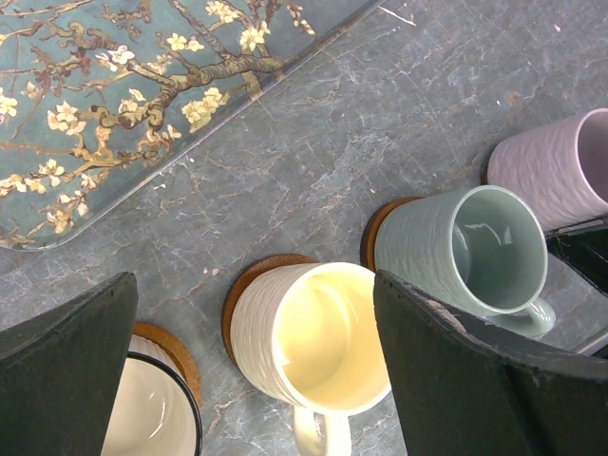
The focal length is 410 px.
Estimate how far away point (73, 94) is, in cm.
30.8
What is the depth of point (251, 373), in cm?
28.5
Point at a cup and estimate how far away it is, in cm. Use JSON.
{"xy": [575, 165], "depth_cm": 32.3}
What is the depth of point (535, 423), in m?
0.063
